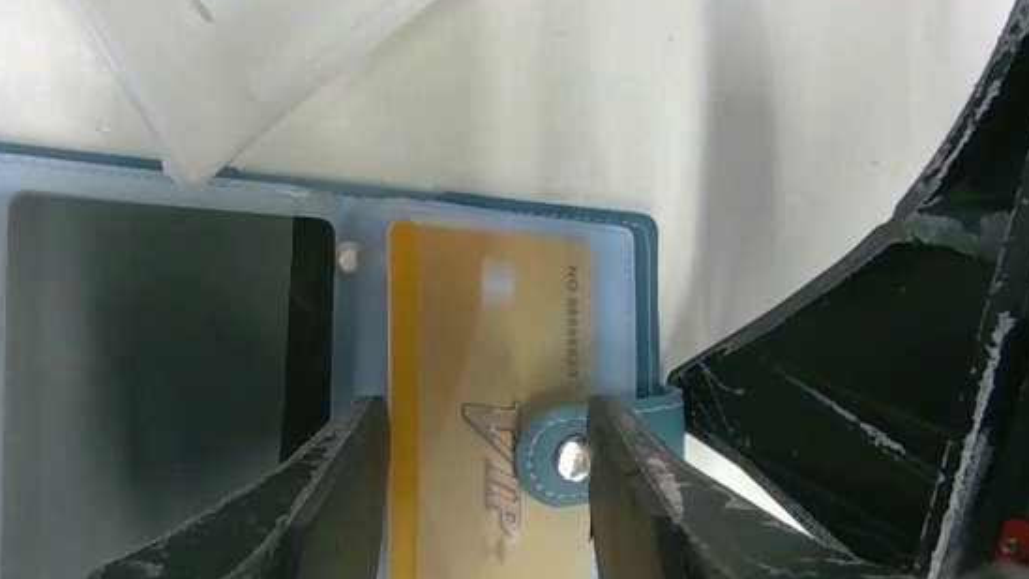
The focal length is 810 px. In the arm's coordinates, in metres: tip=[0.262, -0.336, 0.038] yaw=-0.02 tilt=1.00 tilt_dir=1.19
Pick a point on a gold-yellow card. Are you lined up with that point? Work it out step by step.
Gold-yellow card: pixel (493, 340)
Going straight down, the gripper lands at: (460, 409)
Gap right in the picture ≈ 0.009 m
Gap up in the picture ≈ 0.013 m
Picture right, in the arm's axes = (cos(yaw), sin(yaw)) = (cos(-0.02), sin(-0.02)) = (1.000, -0.020)
Picture up, in the arm's axes = (-sin(yaw), cos(yaw)) = (0.020, 1.000)
Move = gap right × picture right + gap up × picture up = 0.009 × (1.000, -0.020) + 0.013 × (0.020, 1.000) = (0.009, 0.013) m
New position = tip + move = (0.262, -0.336) + (0.009, 0.013) = (0.271, -0.323) m
Length of the move = √(0.009² + 0.013²) = 0.016 m
Lined up (within 0.02 m)? 0.016 < 0.02, so yes
